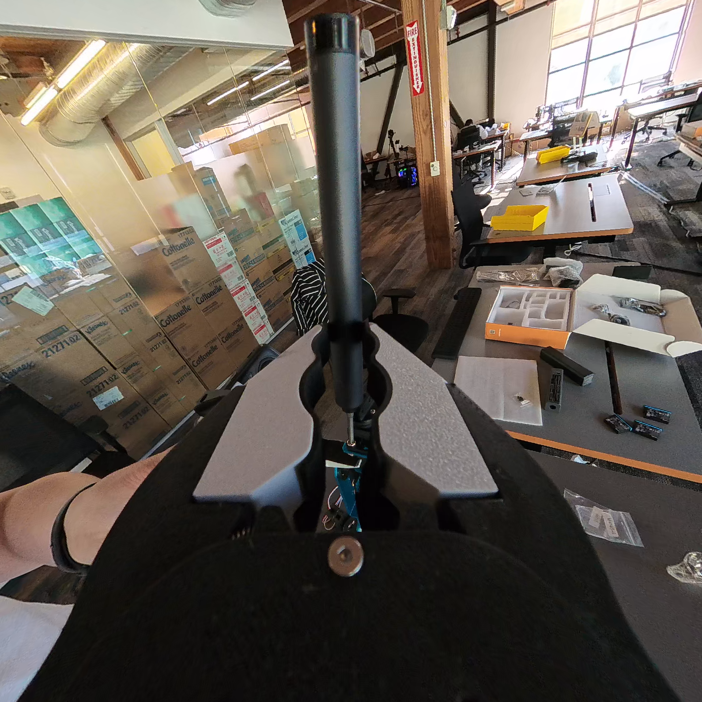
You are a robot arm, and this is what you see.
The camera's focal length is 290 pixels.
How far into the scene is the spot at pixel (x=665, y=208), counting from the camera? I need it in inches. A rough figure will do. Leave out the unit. 133
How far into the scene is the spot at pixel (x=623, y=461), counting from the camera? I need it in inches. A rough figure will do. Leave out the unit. 31
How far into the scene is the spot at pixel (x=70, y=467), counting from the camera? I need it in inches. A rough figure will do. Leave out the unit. 66
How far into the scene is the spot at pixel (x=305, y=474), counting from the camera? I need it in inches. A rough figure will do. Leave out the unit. 3
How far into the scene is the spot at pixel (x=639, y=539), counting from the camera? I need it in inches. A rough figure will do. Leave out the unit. 15
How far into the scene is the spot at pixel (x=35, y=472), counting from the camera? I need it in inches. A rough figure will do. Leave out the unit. 61
